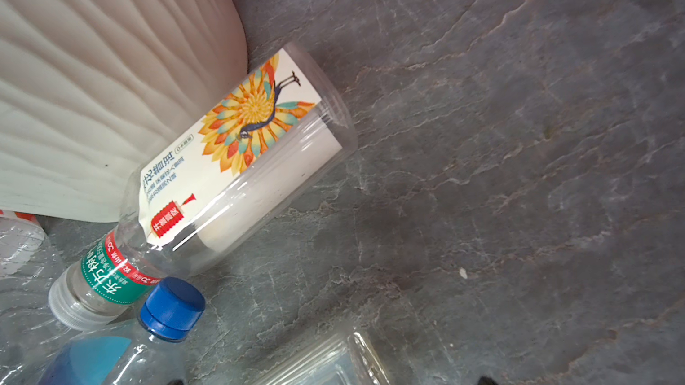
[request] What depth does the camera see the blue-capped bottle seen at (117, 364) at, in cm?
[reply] Roughly 15.8 cm from the viewpoint.
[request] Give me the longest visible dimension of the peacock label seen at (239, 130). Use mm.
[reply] About 115 mm.
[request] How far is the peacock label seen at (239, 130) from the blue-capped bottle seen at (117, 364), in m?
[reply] About 0.131 m, straight-line.
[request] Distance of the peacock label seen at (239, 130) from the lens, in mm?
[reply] 153 mm from the camera.
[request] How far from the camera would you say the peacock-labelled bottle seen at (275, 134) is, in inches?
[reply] Roughly 5.9 in.
